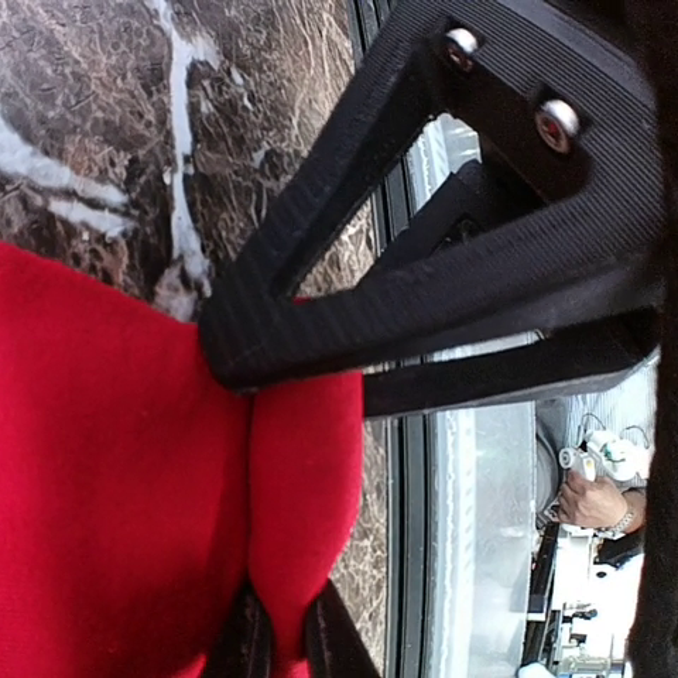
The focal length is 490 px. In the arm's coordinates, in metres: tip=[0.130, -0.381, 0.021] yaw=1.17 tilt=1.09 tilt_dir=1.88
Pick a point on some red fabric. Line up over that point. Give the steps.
Red fabric: pixel (60, 502)
Going straight down, the gripper lands at: (277, 591)
Error right in the picture ≈ -0.048 m
Error up in the picture ≈ 0.024 m
Picture right, in the arm's axes = (cos(yaw), sin(yaw)) = (cos(1.17), sin(1.17)) = (0.390, 0.921)
Picture up, in the arm's axes = (-sin(yaw), cos(yaw)) = (-0.921, 0.390)
Move = error right * picture right + error up * picture up = -0.048 * (0.390, 0.921) + 0.024 * (-0.921, 0.390) = (-0.041, -0.035) m
Goal = tip + move = (0.130, -0.381) + (-0.041, -0.035) = (0.089, -0.416) m
Distance to move = sqrt((-0.041)^2 + (-0.035)^2) = 0.054 m
Already lined up (within 0.02 m)? 0.054 >= 0.02, so no
